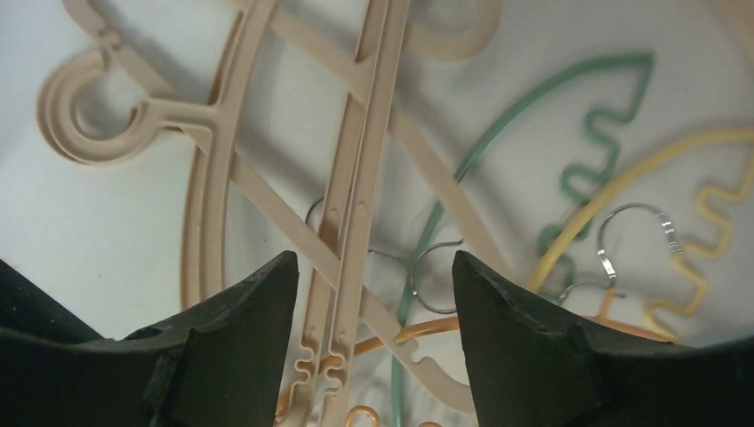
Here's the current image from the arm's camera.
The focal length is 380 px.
Query: What is the Euclidean distance from the gripper fingertips to the metal hook at (655,211)? (Unit: millimetres)
Result: Roughly 248 mm.
